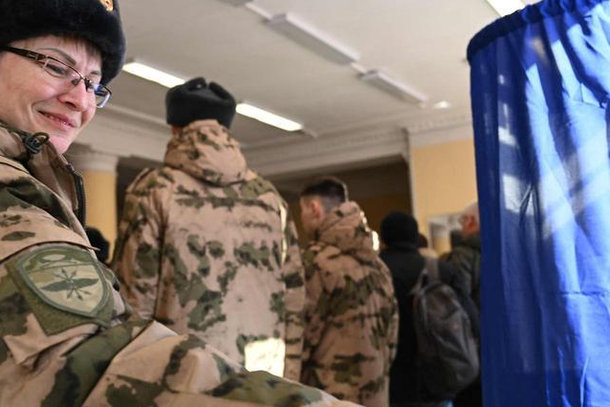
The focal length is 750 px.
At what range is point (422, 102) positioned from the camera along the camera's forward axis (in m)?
9.79

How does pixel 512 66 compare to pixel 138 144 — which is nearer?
pixel 512 66

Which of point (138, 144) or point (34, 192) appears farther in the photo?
point (138, 144)

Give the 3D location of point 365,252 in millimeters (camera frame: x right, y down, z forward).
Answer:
(286, 235, 3593)

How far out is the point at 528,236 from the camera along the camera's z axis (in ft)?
5.44

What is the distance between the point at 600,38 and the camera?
164cm

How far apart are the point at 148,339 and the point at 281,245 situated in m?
2.37

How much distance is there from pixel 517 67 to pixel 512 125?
0.13 meters

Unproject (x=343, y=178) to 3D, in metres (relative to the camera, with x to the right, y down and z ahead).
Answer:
(0.71, -0.46, 14.07)

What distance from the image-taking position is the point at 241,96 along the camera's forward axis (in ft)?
30.0

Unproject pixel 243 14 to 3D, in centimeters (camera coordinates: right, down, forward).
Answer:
(-55, -168, 677)

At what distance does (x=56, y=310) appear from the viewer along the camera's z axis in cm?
71

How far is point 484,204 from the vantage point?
179cm

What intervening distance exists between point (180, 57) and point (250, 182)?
4937 millimetres

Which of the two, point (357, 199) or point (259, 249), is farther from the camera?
point (357, 199)

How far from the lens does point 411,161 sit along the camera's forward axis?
1057cm

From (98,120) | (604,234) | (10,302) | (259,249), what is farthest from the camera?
(98,120)

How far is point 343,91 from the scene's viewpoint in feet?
30.1

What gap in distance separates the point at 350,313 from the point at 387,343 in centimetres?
23

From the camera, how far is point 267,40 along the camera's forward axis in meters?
7.38

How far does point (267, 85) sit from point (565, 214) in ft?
24.0

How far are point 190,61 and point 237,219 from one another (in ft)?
17.0

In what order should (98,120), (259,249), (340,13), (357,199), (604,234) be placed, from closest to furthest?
(604,234), (259,249), (340,13), (98,120), (357,199)
